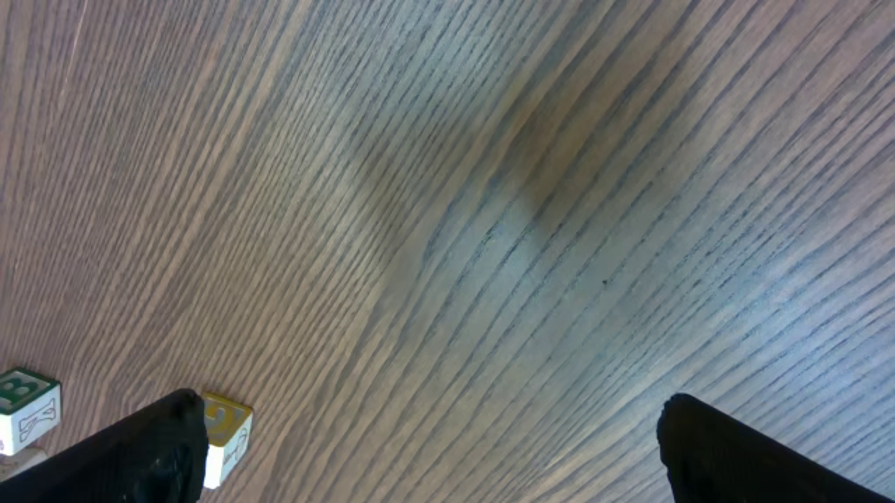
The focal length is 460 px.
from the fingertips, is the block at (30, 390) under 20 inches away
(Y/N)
Y.
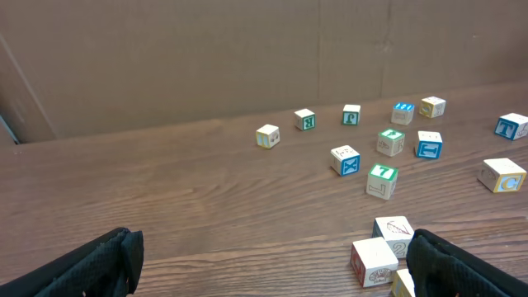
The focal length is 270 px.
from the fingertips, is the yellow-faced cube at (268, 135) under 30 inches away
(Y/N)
Y.
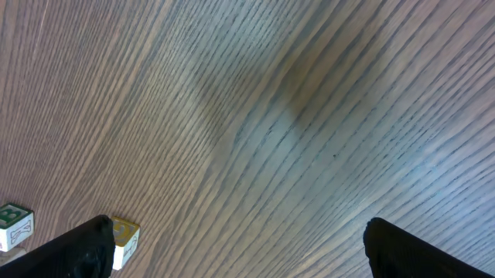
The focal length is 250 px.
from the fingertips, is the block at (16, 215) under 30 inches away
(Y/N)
Y.
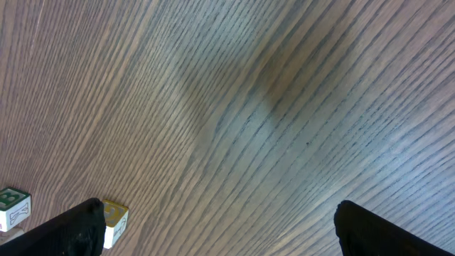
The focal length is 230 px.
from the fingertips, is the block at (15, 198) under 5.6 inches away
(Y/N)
N.
